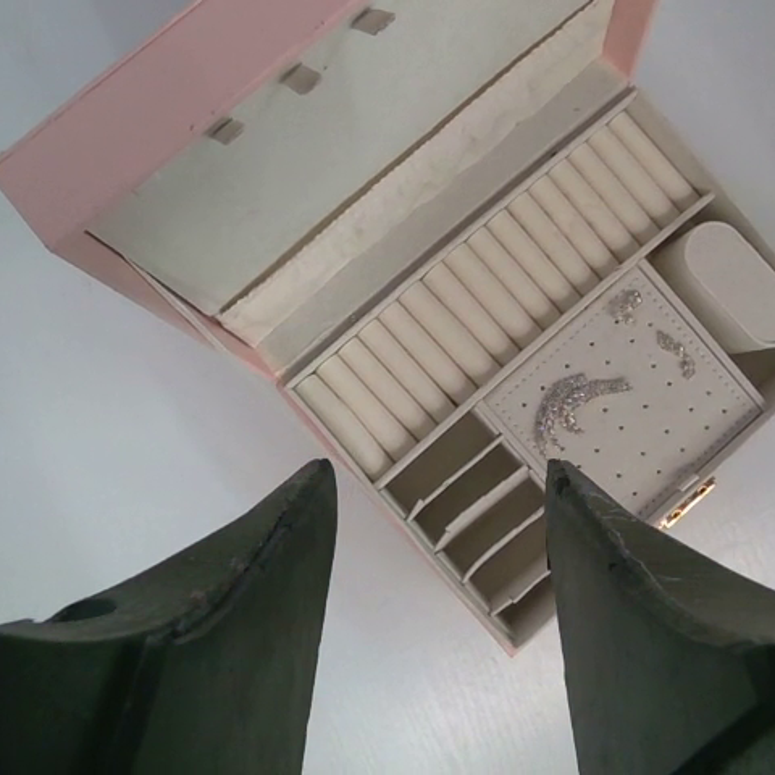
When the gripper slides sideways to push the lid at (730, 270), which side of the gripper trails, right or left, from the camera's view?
left
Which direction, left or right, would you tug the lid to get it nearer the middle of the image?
left
